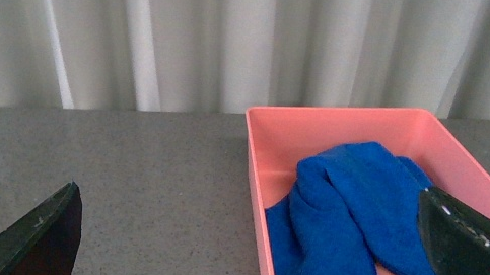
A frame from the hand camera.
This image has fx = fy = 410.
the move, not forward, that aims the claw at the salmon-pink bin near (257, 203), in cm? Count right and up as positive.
(4.0, -22.2)
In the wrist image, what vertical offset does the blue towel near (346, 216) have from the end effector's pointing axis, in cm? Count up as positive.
-24.5
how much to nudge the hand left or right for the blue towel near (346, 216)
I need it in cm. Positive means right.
13.6
